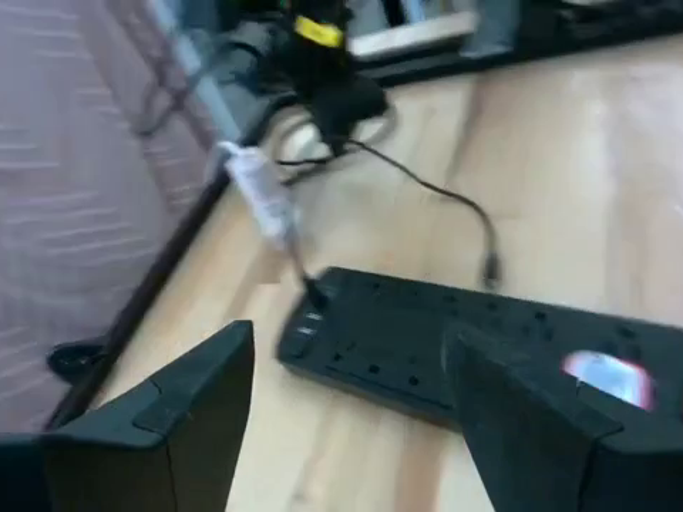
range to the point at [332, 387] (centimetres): 35
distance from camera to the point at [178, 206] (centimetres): 130
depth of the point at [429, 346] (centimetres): 32
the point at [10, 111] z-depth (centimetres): 92
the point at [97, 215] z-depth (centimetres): 110
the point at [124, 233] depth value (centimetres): 117
